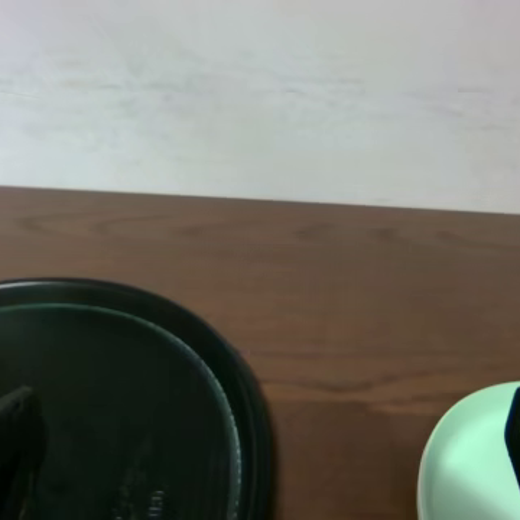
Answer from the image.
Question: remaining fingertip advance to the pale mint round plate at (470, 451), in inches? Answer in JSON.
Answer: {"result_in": 5.1}

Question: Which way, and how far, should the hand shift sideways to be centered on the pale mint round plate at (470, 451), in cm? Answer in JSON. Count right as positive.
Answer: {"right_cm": 11.6}

